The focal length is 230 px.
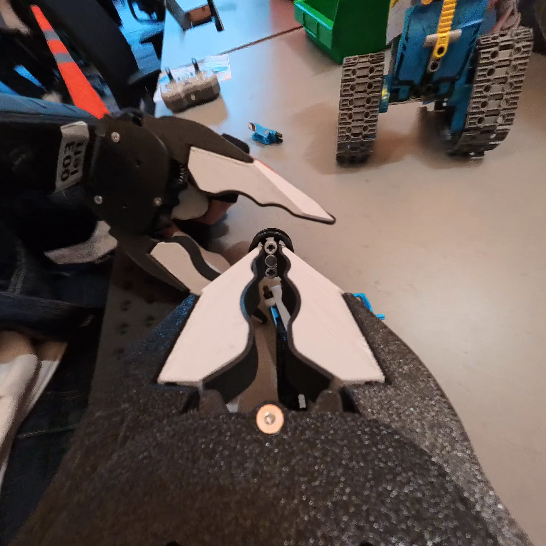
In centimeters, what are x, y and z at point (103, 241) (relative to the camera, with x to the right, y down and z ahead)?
(-26.0, -4.8, 35.1)

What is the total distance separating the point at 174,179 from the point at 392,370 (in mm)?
161

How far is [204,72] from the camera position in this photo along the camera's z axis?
40.5 centimetres

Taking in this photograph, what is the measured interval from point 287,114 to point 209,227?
233mm

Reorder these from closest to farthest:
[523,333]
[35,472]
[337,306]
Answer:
[337,306]
[523,333]
[35,472]

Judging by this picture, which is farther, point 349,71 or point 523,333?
point 349,71

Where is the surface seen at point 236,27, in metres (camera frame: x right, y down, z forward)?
(-0.097, -0.647, 0.604)

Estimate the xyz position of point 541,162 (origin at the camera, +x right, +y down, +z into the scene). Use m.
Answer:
(0.266, -0.109, 0.227)

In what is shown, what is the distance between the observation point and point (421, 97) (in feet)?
0.740

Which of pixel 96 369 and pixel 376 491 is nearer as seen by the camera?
pixel 376 491

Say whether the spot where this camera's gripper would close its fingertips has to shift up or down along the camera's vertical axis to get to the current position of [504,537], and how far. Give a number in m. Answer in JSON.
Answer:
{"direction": "down", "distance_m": 0.061}

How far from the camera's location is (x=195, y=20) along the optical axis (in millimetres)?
818

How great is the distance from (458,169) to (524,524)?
0.908 feet

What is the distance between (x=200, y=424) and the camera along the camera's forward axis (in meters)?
0.051

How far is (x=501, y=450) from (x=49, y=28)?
2.922 m

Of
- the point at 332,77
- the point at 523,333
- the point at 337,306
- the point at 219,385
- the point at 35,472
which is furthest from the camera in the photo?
the point at 332,77

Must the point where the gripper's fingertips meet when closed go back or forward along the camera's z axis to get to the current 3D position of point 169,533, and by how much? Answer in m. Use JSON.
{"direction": "back", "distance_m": 0.115}

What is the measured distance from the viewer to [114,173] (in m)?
0.150

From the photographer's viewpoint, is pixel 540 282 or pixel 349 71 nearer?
pixel 540 282

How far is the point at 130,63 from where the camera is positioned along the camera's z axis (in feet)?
3.262

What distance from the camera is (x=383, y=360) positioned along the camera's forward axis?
0.068 meters

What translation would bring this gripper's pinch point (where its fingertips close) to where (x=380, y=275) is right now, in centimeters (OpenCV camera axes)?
(9.4, 1.8, 4.7)

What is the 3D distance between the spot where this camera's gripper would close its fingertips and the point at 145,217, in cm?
9.0

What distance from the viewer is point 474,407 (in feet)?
0.476

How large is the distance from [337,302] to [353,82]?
0.812 feet

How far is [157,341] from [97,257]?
35.5 cm

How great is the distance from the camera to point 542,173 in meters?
0.220
